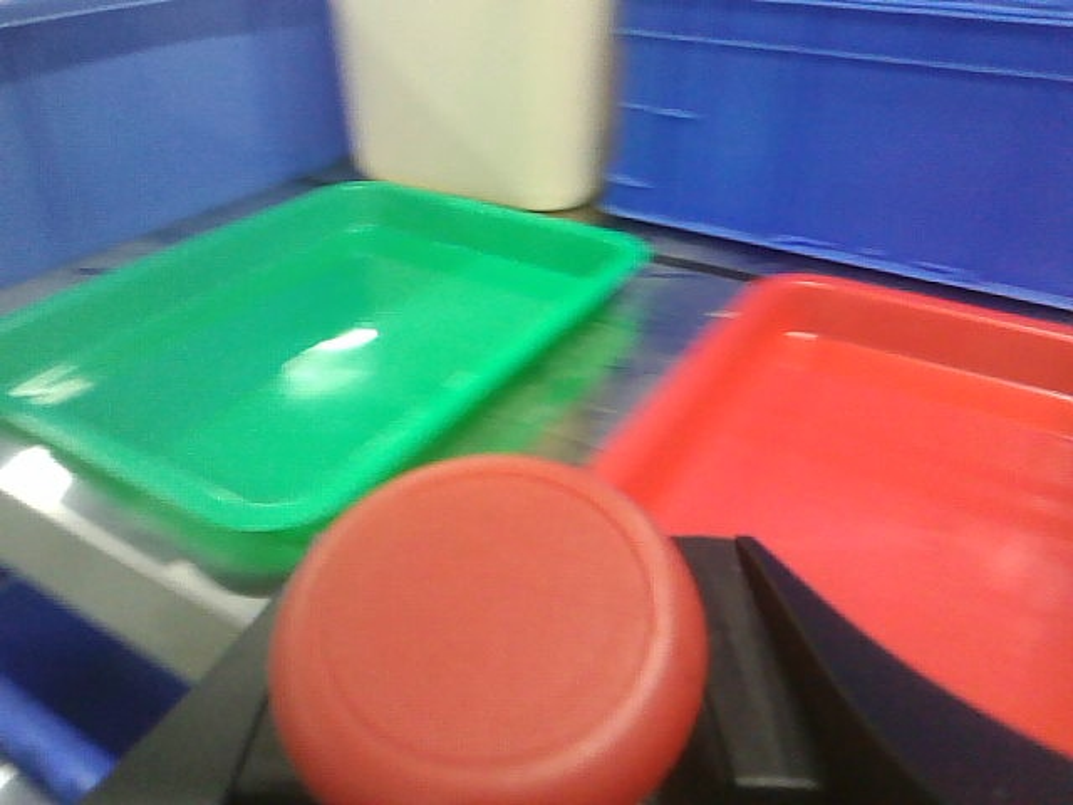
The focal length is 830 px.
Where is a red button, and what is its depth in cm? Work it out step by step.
Position in the image: (490, 638)
Endpoints: (274, 630), (704, 630)
Apparent size = 704 - 274 = 430 px
Physical size: about 3.9 cm
Distance from the camera = focal length * physical size / apparent size = 830 * 3.9 / 430 = 7.5 cm
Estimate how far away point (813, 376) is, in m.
0.442
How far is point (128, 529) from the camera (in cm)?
32.2
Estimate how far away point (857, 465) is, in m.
0.380
